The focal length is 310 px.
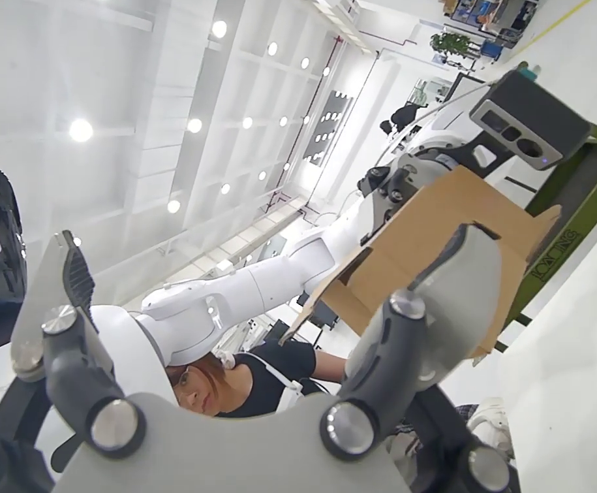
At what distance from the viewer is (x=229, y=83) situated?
485.5 centimetres

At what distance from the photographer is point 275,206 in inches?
304.35

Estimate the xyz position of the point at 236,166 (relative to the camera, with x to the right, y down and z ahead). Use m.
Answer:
(-1.333, -1.598, 6.161)

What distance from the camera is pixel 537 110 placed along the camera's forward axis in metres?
0.214

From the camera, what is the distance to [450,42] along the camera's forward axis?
4.932 m

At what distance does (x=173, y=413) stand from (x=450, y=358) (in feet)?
0.229

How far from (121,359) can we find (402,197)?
0.347m

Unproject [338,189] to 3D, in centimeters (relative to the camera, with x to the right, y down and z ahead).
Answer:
(82.2, -130.0, 734.4)

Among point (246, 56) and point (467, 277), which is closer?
point (467, 277)

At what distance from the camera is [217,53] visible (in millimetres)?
4383

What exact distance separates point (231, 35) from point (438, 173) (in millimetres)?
5226

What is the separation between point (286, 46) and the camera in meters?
5.561

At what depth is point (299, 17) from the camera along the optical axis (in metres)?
5.405

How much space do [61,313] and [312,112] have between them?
7.928m

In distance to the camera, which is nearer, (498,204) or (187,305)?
(498,204)

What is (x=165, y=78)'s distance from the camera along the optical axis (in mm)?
3807

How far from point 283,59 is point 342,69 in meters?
1.783

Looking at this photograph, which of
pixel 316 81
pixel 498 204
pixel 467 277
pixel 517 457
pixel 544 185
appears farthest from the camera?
pixel 316 81

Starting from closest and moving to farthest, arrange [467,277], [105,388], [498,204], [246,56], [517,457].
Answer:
1. [105,388]
2. [467,277]
3. [498,204]
4. [517,457]
5. [246,56]

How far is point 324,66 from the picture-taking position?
274.03 inches

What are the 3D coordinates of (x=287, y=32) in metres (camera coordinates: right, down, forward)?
(-0.206, -3.905, 5.356)

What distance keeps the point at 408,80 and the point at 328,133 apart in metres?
1.967
